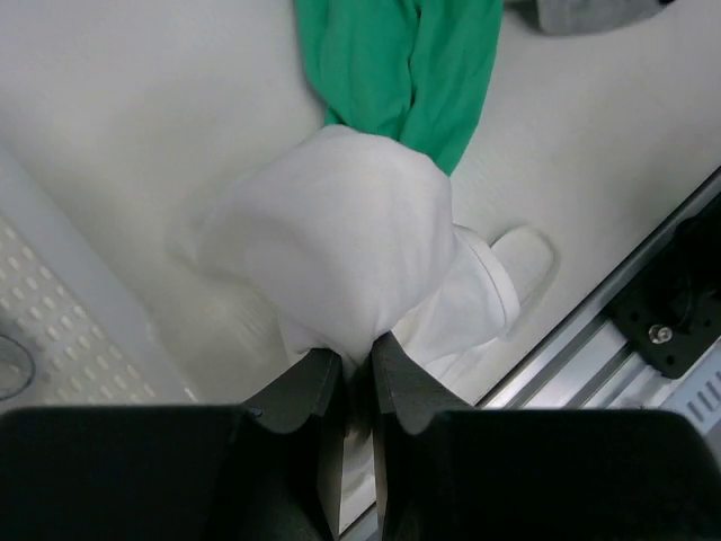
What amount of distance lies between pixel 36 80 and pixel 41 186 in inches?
2.65

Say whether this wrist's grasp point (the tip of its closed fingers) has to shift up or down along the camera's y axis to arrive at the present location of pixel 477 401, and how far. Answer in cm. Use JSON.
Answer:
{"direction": "down", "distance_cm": 6.6}

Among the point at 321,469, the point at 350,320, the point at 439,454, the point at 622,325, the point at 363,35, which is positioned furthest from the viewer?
the point at 622,325

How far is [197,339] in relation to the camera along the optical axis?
0.275m

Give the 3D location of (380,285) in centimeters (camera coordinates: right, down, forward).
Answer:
(0.5, 0.2, 12.2)

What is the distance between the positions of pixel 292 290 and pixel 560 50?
309 mm

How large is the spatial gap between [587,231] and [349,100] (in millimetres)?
190

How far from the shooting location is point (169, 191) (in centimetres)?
27.9

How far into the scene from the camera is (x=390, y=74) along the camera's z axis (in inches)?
10.73

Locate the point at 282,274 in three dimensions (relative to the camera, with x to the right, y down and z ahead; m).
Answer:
(-0.025, -0.001, 0.133)

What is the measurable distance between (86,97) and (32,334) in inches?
5.89

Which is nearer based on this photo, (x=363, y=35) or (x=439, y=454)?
(x=439, y=454)

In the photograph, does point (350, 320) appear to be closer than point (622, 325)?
Yes

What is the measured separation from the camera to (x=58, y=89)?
10.80 inches

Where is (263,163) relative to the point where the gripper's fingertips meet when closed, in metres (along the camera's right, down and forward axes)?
(-0.064, -0.091, 0.138)

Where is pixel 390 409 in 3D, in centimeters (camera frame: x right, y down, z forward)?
(0.5, 2.3, 7.6)

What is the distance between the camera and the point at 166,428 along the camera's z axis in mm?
33

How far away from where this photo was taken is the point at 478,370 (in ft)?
0.975

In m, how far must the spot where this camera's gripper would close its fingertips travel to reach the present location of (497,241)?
0.187

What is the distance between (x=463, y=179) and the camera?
12.03 inches

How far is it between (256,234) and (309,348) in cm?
4.6

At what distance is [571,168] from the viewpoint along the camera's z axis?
0.317m

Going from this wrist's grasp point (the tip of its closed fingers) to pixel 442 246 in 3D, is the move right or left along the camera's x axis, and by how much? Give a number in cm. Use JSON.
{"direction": "right", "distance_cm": 2.6}

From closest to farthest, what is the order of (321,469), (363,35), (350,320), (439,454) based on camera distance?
(439,454) < (321,469) < (350,320) < (363,35)

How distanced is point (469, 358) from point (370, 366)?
0.198 m

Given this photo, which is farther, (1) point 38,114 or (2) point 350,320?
(1) point 38,114

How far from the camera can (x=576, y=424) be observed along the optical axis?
33mm
